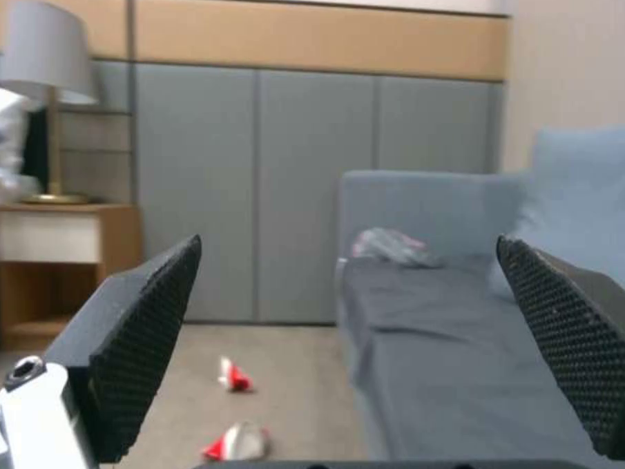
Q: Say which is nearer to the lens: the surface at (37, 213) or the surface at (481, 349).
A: That would be the surface at (481, 349).
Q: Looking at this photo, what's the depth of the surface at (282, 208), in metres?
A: 1.66 meters from the camera.
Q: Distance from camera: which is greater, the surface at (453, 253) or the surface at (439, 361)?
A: It's the surface at (453, 253).
